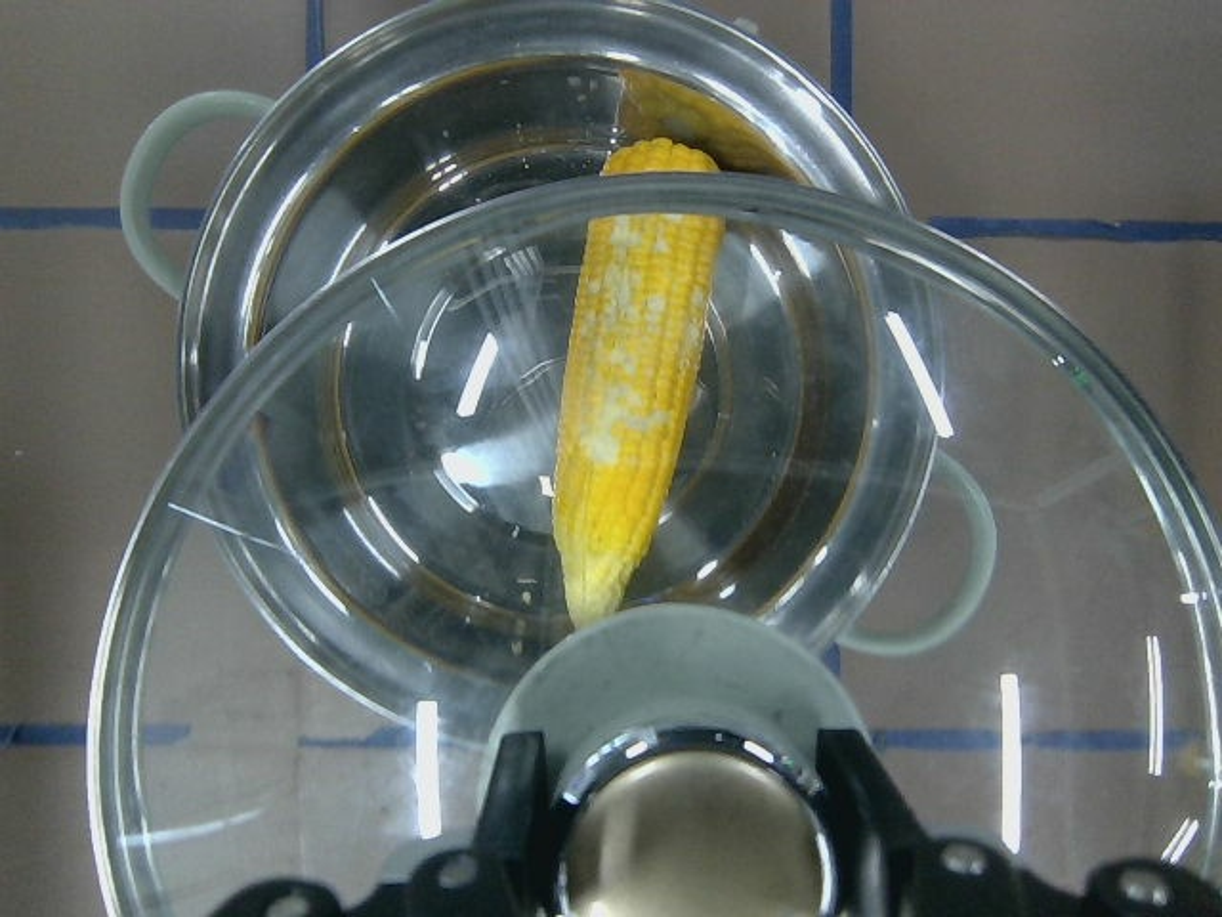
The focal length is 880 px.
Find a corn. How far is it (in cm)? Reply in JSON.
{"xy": [646, 266], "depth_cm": 30.9}
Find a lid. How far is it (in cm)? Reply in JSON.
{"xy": [1007, 610], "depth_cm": 41.3}
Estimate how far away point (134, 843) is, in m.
0.180
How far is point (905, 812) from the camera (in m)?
0.124
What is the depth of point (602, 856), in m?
0.124
